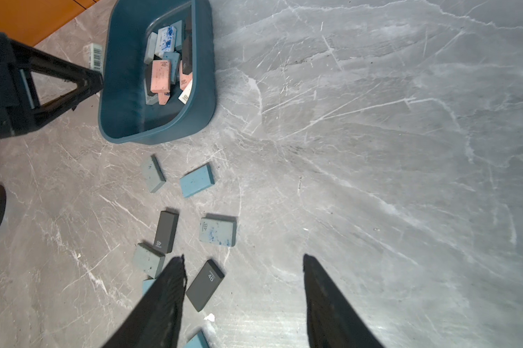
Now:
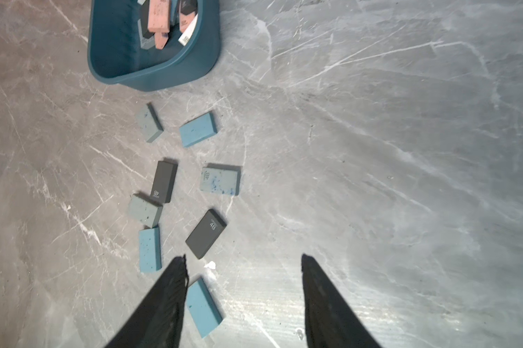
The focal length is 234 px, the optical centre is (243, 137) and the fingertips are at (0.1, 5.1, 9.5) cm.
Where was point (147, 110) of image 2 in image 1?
[151, 162]
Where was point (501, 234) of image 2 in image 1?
[488, 290]
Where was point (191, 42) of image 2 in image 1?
[189, 103]
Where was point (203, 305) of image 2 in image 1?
out of view
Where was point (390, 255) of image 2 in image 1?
[381, 310]
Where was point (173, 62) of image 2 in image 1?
[173, 123]
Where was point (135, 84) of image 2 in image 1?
[141, 141]
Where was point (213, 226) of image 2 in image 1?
[211, 278]
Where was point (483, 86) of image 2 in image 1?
[456, 140]
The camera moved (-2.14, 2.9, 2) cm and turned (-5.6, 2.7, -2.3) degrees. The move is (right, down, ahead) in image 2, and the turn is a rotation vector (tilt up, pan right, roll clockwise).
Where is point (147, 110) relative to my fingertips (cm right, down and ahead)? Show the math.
Match in image 1: (151, 162)
Lens distortion: small, but non-square pixels can throw off triangulation
Estimated depth ≈ 31.2 cm
Right of the camera ≈ -12.8 cm
Down from the camera ≈ -3.3 cm
Offset = (right, down, depth) − fingertips = (-12.8, -3.3, 31.2) − (0.1, 5.1, 9.5) = (-12.9, -8.4, 21.7) cm
Between the fingers? no
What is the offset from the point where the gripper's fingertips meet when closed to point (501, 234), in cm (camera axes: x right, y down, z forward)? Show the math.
Match in image 1: (488, 290)
Lens distortion: small
Corrected for the turn = (488, 290) rotated by (5.6, -2.7, 2.3) degrees = (448, 262)
Shift in x = 448 − 501 = -53 px
Pixels from centre = 448 − 243 = 205 px
Depth = (focal length × move right − pixels from centre × move ahead) ÷ shift = (234 × (-2.14) − 205 × 2) ÷ (-53) = (-500.76 − 410) ÷ (-53) = -910.76 ÷ (-53) = 17.2 cm
Right of the camera ≈ 19.1 cm
Down from the camera ≈ 6.8 cm
Offset = (right, down, depth) − fingertips = (19.1, 6.8, 17.2) − (0.1, 5.1, 9.5) = (19.0, 1.7, 7.7) cm
Between the fingers? no
